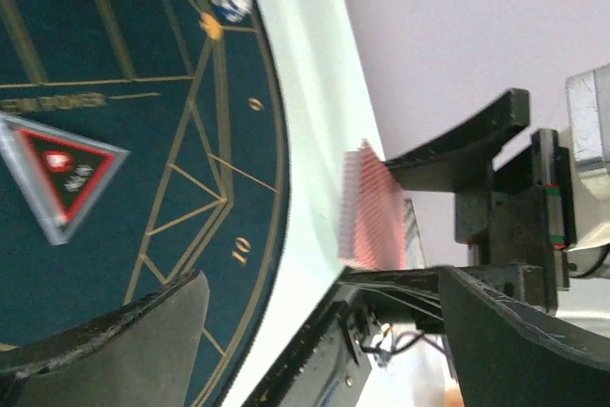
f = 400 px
gripper advance to level with the red-patterned playing card - 74 mm
the red-patterned playing card offset from gripper (L/R) - 30 mm to the right
